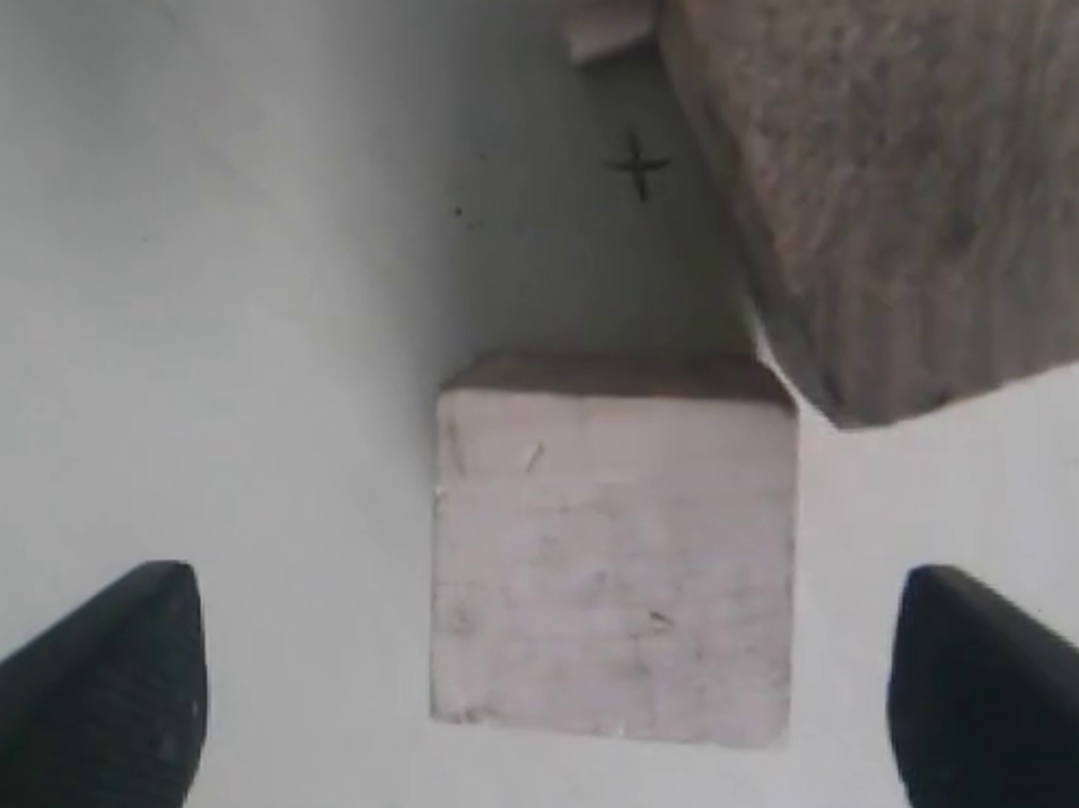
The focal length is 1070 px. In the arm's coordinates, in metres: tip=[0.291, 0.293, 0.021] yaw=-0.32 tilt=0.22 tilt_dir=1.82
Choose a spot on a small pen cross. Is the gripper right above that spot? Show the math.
Small pen cross: at (635, 162)
Going straight down, the gripper lands at: (560, 644)
Error right in the image ≈ 0.005 m
Error up in the image ≈ 0.053 m
Image right, in the arm's axes = (cos(yaw), sin(yaw)) = (cos(-0.32), sin(-0.32)) = (0.949, -0.315)
Image up, in the arm's axes = (-sin(yaw), cos(yaw)) = (0.315, 0.949)
Move = error right × image right + error up × image up = 0.005 × (0.949, -0.315) + 0.053 × (0.315, 0.949) = (0.021, 0.049) m
New position = tip + move = (0.291, 0.293) + (0.021, 0.049) = (0.312, 0.342) m
Length of the move = √(0.021² + 0.049²) = 0.053 m
Lined up (within 0.02 m)? 0.053 ≥ 0.02, so no
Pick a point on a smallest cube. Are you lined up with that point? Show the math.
Smallest cube: at (615, 547)
Going straight down, the gripper lands at: (560, 644)
Error right in the image ≈ 0.006 m
Error up in the image ≈ 0.011 m
Image right, in the arm's axes = (cos(yaw), sin(yaw)) = (cos(-0.32), sin(-0.32)) = (0.949, -0.315)
Image up, in the arm's axes = (-sin(yaw), cos(yaw)) = (0.315, 0.949)
Move = error right × image right + error up × image up = 0.006 × (0.949, -0.315) + 0.011 × (0.315, 0.949) = (0.009, 0.009) m
New position = tip + move = (0.291, 0.293) + (0.009, 0.009) = (0.300, 0.302) m
Length of the move = √(0.009² + 0.009²) = 0.013 m
Lined up (within 0.02 m)? 0.013 < 0.02, so yes
